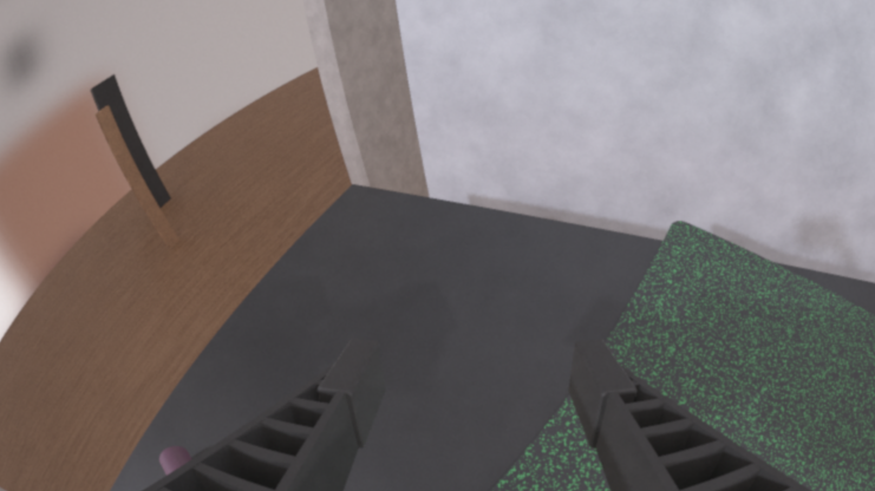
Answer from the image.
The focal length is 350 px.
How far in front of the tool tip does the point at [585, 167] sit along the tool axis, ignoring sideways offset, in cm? 29.8
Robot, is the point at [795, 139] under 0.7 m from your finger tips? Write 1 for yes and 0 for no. 1
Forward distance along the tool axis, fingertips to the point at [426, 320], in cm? 9.7
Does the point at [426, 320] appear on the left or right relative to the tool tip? left
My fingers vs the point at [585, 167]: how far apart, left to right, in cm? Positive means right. 12.4
